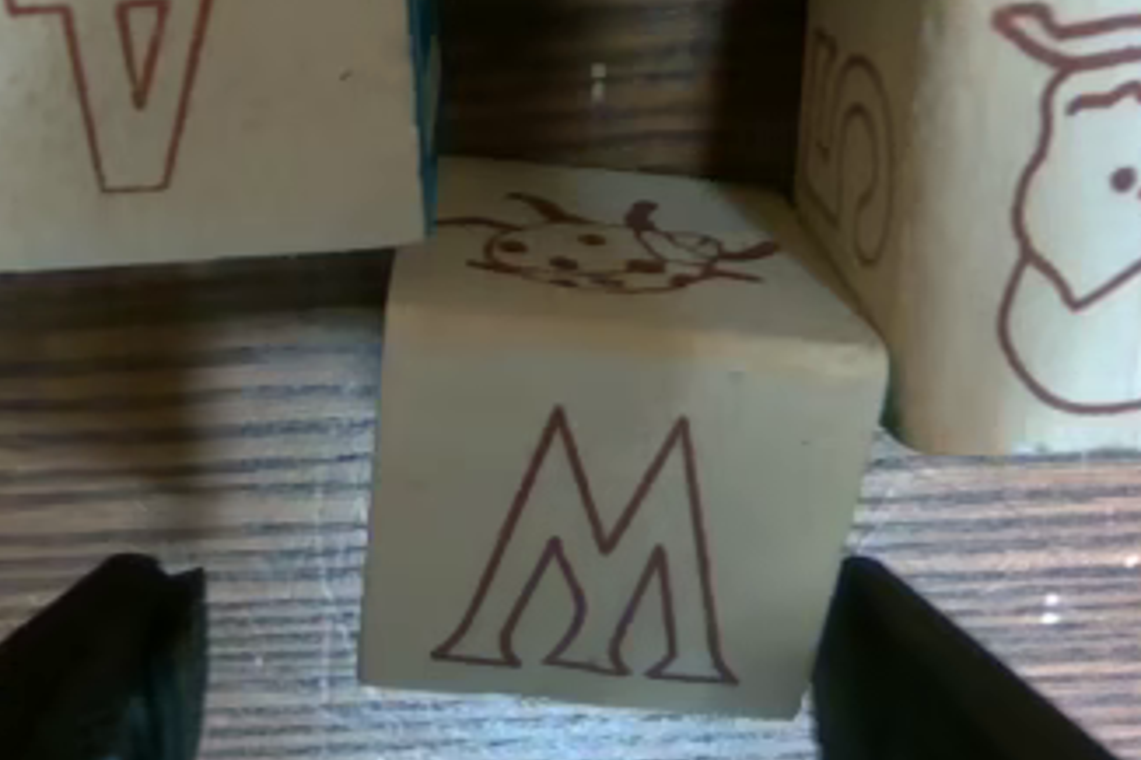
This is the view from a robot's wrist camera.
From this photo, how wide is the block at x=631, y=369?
About 30mm
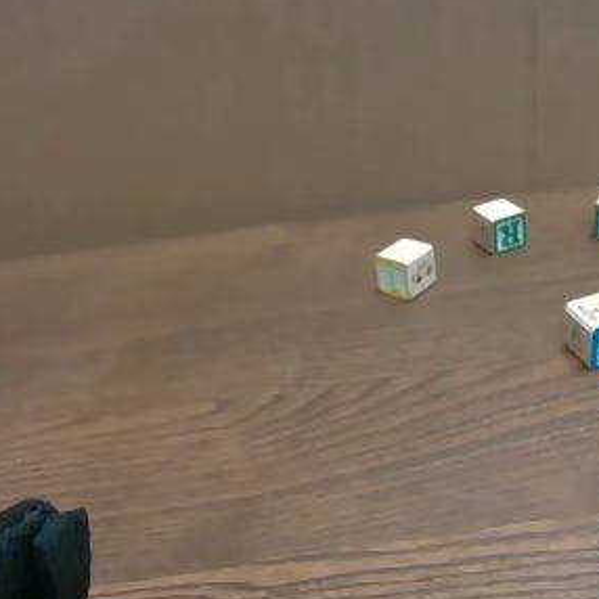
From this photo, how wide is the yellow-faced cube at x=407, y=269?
About 39mm
